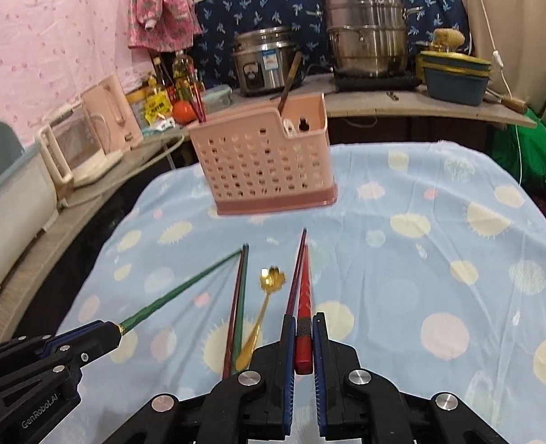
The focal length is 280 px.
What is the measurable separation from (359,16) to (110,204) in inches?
35.50

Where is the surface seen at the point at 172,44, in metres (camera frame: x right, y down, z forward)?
(-0.486, -0.836, 1.061)

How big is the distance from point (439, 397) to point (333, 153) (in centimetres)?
44.7

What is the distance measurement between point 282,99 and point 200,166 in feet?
0.82

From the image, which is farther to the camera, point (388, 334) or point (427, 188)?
point (427, 188)

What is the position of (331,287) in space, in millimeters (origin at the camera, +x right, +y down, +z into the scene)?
(59, 66, 272)

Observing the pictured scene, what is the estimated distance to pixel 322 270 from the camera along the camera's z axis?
0.29 metres

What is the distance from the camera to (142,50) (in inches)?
40.17

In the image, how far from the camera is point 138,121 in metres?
0.95

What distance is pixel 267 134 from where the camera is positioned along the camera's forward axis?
338 millimetres

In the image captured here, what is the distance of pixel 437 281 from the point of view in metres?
0.24

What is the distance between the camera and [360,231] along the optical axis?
12.76 inches

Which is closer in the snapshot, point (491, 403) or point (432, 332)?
point (491, 403)

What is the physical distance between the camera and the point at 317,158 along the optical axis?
0.35 metres

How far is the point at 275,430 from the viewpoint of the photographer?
2.23 inches

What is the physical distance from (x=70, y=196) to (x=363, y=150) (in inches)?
28.38

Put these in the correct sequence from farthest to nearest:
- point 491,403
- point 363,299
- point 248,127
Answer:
point 248,127 → point 363,299 → point 491,403
